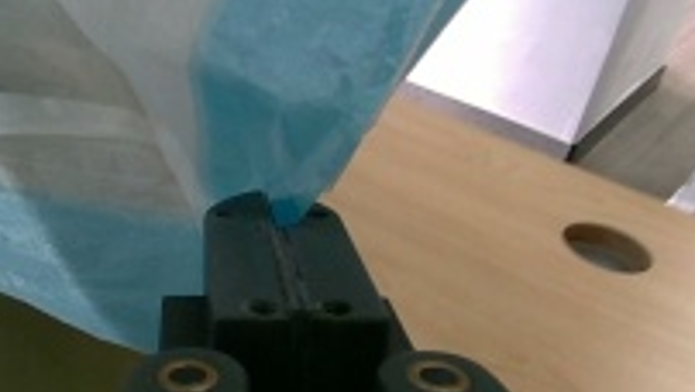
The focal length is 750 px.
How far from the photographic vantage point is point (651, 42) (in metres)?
2.15

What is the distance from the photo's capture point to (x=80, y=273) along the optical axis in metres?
0.15

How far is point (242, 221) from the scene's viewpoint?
0.12m

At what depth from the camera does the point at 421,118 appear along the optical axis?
578 mm

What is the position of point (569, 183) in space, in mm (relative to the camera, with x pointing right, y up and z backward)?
(142, 8, -532)

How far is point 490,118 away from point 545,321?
5.267 feet

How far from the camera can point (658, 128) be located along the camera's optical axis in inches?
87.57

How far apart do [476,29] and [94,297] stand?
6.021ft

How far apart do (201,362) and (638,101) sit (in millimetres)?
2419

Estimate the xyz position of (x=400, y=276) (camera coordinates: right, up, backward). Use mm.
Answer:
(26, -43, -407)

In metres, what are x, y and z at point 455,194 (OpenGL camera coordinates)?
(0.065, 0.001, -0.491)

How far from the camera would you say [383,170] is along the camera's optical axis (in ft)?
1.65

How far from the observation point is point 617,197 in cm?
52.8

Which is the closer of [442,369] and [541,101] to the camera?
[442,369]

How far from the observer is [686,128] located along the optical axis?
7.445 feet

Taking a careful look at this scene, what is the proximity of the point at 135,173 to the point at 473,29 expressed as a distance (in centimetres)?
183.2

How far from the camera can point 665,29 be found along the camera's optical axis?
222.3cm

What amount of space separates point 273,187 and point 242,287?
48mm

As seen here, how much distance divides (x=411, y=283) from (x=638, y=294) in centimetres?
12.6
